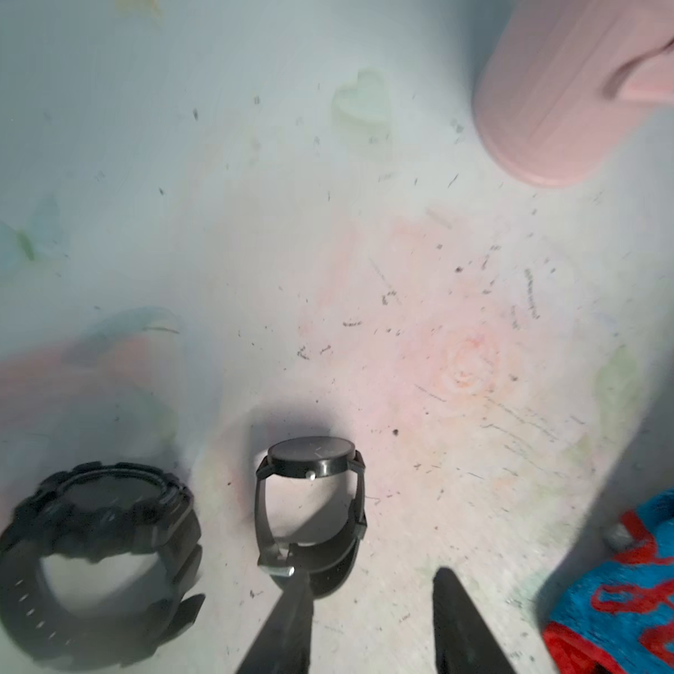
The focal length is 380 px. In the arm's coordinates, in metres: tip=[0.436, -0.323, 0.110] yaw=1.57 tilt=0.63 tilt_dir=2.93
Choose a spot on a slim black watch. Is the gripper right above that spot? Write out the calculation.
Slim black watch: pixel (308, 508)
Spot straight below the gripper: (344, 498)
Offset right in the picture ≈ -0.018 m
Offset up in the picture ≈ -0.004 m
Picture right, in the arm's axes = (cos(yaw), sin(yaw)) = (cos(1.57), sin(1.57)) = (0.001, 1.000)
Picture up, in the arm's axes = (-sin(yaw), cos(yaw)) = (-1.000, 0.001)
Move = offset right × picture right + offset up × picture up = -0.018 × (0.001, 1.000) + (-0.004) × (-1.000, 0.001) = (0.004, -0.018) m
New position = tip + move = (0.436, -0.323) + (0.004, -0.018) = (0.440, -0.341) m
Distance to move = √(0.004² + (-0.018)²) = 0.018 m
Lined up (within 0.02 m)? 0.018 < 0.02, so yes
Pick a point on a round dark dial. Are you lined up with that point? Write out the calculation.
Round dark dial: pixel (306, 458)
Spot straight below the gripper: (344, 498)
Offset right in the picture ≈ -0.019 m
Offset up in the picture ≈ 0.021 m
Picture right, in the arm's axes = (cos(yaw), sin(yaw)) = (cos(1.57), sin(1.57)) = (0.001, 1.000)
Picture up, in the arm's axes = (-sin(yaw), cos(yaw)) = (-1.000, 0.001)
Move = offset right × picture right + offset up × picture up = -0.019 × (0.001, 1.000) + 0.021 × (-1.000, 0.001) = (-0.021, -0.019) m
New position = tip + move = (0.436, -0.323) + (-0.021, -0.019) = (0.415, -0.342) m
Distance to move = √((-0.021)² + (-0.019)²) = 0.028 m
Lined up (within 0.02 m)? 0.028 ≥ 0.02, so no
